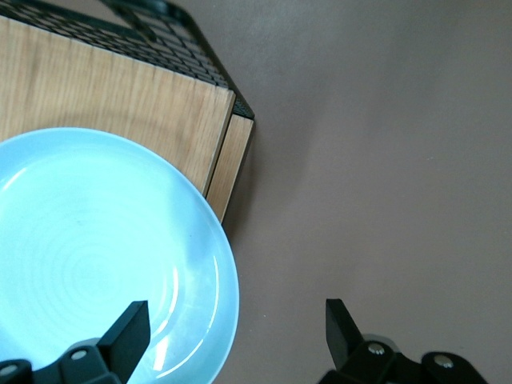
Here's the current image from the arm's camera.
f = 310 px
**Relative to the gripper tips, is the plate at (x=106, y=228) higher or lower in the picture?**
higher

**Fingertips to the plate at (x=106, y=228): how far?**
about 3.7 in

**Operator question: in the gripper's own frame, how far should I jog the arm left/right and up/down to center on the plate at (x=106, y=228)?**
left: 3.2 in and up: 1.4 in

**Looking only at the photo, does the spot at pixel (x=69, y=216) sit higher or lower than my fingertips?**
higher

